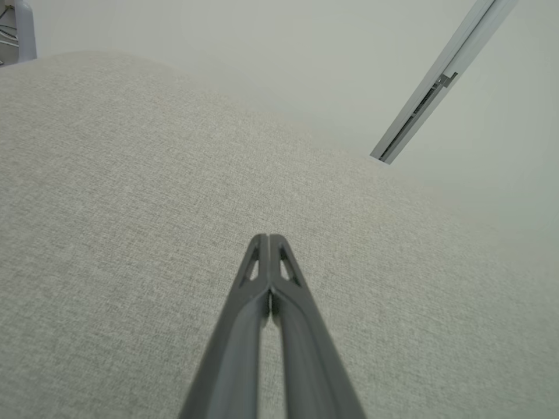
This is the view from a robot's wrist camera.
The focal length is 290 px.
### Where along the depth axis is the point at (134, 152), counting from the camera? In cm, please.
Approximately 22.7 centimeters.

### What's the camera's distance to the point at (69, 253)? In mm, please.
Roughly 152 millimeters.

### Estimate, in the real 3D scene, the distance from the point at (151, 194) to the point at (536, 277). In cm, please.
Close to 43.0 centimeters.

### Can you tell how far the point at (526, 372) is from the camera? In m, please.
The camera is 0.219 meters from the point at (526, 372).

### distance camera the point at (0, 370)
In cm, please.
About 11.1 centimeters.

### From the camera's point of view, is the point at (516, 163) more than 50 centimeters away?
yes

